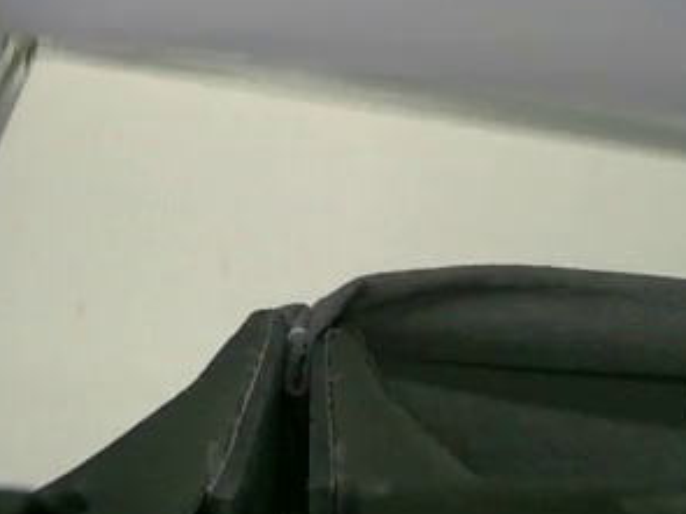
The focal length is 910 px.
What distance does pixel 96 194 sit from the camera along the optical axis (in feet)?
2.212

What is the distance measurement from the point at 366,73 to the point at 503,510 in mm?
788

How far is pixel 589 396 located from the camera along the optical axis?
0.541ft

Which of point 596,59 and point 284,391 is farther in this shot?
point 596,59

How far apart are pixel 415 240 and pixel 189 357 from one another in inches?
7.54

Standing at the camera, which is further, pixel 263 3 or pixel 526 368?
pixel 263 3

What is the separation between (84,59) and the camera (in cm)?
76.0

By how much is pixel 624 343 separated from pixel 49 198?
57.6cm

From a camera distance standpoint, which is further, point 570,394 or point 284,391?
point 570,394

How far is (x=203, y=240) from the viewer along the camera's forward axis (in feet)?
2.168

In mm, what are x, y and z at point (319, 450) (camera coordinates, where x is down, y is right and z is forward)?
(19, -2, 89)

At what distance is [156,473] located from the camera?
82 mm

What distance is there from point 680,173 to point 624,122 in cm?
6.7

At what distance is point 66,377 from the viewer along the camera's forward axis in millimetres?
590

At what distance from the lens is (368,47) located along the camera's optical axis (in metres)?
0.796

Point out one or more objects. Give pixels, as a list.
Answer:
- pinched cloth (303, 357)

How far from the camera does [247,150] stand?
716 millimetres

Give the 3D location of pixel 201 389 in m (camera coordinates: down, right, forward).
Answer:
(0.016, -0.017, 0.107)
